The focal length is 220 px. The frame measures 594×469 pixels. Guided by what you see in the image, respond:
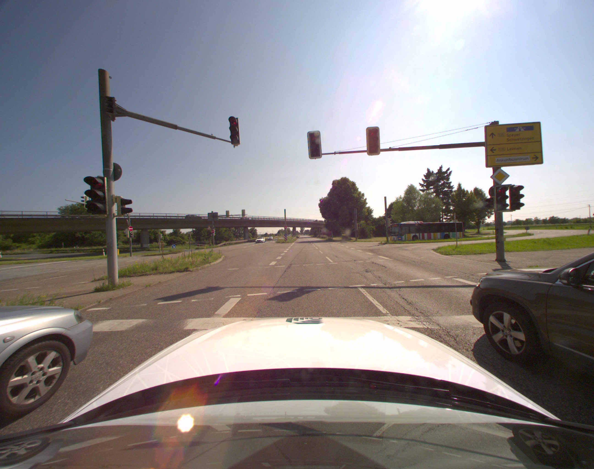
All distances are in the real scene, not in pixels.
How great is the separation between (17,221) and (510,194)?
2293 inches

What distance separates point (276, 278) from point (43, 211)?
163ft

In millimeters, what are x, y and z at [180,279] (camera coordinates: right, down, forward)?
(-4467, 1679, 8237)

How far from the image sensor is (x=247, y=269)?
33.3ft

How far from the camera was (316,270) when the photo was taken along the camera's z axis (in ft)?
31.3

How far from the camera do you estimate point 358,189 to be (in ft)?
170

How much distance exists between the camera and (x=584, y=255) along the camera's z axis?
2.00 meters

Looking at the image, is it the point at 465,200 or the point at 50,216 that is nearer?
the point at 50,216

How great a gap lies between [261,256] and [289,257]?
2.74 metres

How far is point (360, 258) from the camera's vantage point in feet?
43.2

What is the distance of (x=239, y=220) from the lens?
64749mm

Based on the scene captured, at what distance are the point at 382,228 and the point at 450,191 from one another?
2418 centimetres

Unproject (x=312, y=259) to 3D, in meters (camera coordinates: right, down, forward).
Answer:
(0.69, 1.59, 13.66)

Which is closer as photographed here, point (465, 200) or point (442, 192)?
point (465, 200)

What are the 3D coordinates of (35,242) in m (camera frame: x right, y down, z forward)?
(-90.62, 3.04, 75.84)

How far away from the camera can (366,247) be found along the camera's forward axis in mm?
23503

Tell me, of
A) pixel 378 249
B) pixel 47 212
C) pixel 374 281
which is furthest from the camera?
pixel 47 212

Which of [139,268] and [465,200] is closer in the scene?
[139,268]

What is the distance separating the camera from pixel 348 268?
31.6 feet

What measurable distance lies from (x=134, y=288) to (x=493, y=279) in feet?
28.4

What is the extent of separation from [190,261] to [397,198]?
46931mm

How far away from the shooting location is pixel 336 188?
170 ft

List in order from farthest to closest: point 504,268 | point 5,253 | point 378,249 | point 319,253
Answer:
1. point 5,253
2. point 378,249
3. point 319,253
4. point 504,268
